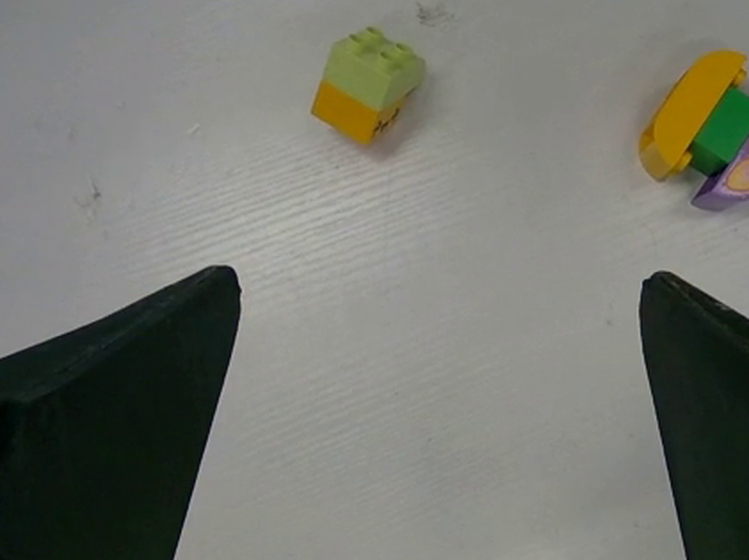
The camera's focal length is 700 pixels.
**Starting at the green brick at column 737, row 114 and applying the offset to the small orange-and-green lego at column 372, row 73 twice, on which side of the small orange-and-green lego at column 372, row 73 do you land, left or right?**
Left

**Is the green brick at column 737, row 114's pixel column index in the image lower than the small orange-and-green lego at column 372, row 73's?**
No

